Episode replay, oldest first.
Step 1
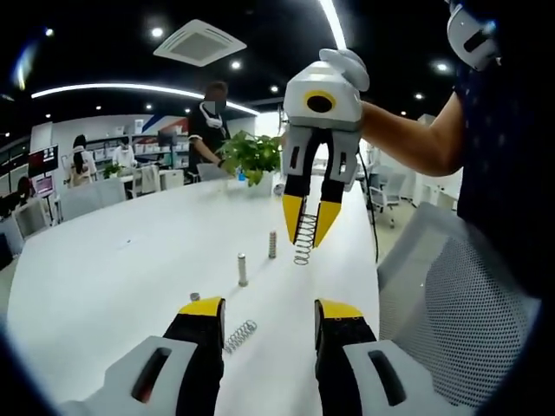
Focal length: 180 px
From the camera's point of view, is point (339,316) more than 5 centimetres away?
yes
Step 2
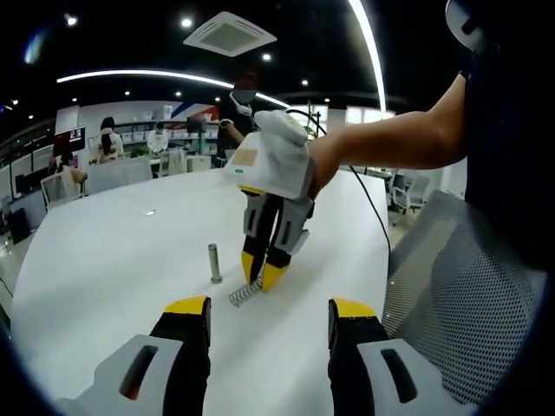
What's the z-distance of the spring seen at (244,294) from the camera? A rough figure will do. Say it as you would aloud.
twenty-one centimetres
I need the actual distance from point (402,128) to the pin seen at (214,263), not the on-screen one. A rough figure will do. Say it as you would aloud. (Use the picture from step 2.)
thirty-two centimetres
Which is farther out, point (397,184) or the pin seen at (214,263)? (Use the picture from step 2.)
point (397,184)
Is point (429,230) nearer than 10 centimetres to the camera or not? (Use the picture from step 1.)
no
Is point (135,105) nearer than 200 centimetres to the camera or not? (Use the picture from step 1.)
no
